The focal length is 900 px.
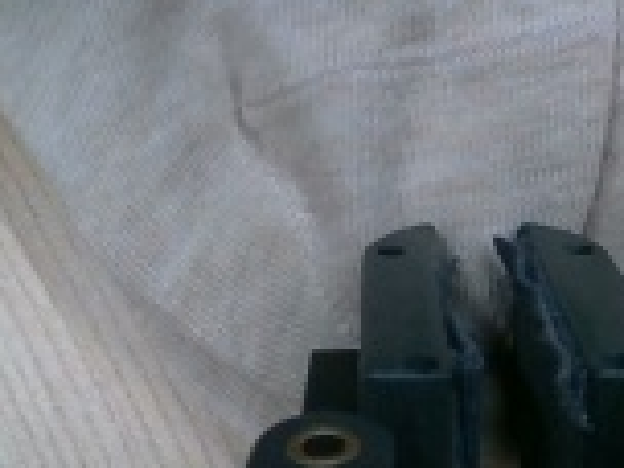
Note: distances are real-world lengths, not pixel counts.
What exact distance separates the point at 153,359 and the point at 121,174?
0.103ft

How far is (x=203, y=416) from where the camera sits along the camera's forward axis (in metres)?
0.119

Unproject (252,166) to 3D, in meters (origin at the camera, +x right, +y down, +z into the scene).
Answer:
(-0.006, -0.007, 0.097)

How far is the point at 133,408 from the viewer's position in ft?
0.395

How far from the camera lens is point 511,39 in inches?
3.72

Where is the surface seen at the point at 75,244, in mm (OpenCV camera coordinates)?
(-33, 1, 129)

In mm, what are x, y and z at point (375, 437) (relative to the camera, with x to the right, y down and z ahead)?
(5, 15, 64)

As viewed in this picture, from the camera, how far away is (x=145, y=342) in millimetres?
123

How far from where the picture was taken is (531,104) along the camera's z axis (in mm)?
93

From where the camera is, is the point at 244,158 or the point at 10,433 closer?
the point at 244,158

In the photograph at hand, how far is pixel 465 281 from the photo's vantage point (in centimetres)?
9.1

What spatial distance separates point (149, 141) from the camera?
3.99 inches

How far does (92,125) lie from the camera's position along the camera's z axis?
10.4 centimetres

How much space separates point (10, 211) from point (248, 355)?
54mm

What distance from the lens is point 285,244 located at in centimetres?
9.5

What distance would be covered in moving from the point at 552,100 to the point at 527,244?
17 mm

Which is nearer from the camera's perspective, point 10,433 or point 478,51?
point 478,51

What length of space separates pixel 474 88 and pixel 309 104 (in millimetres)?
18

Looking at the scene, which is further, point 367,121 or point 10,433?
point 10,433
